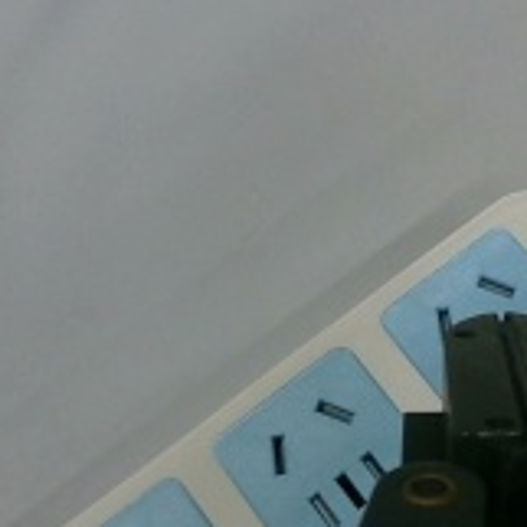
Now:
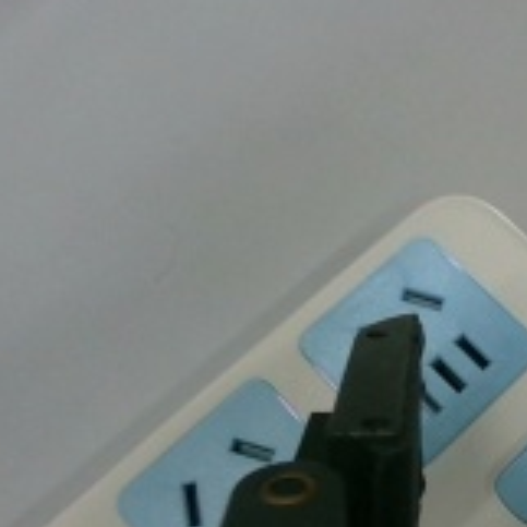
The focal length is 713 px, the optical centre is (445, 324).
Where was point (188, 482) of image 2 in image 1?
[276, 435]
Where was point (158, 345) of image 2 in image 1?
[242, 301]
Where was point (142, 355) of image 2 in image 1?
[227, 308]
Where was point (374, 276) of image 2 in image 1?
[453, 261]
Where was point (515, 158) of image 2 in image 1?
out of view
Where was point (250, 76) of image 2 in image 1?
[338, 48]
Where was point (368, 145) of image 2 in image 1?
[447, 126]
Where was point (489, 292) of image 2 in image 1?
out of view
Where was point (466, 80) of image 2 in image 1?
out of view
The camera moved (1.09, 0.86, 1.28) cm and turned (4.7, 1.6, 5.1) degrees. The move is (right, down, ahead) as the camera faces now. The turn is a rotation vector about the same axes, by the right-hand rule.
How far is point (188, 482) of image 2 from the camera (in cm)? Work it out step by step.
In image 1: (276, 435)
Lens distortion: small
With the camera's turn undone = (276, 435) rotated by (-4.7, -1.6, -5.1) degrees = (265, 513)
Shift in x = 265 - 188 = 77 px
Pixels from centre = 265 - 445 = -180 px
Depth = (focal length × move right - pixels from centre × move ahead) / shift = (713 × 1.09 - (-180) × 1.28) / 77 = (777.17 - (-230.4)) / 77 = 1007.57 / 77 = 13.1 cm
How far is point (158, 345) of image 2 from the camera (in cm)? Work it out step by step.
In image 1: (242, 301)
Lens distortion: small
With the camera's turn undone = (242, 301) rotated by (-4.7, -1.6, -5.1) degrees = (221, 379)
Shift in x = 221 - 158 = 63 px
Pixels from centre = 221 - 445 = -224 px
Depth = (focal length × move right - pixels from centre × move ahead) / shift = (713 × 1.09 - (-224) × 1.28) / 63 = (777.17 - (-286.72)) / 63 = 1063.89 / 63 = 16.9 cm
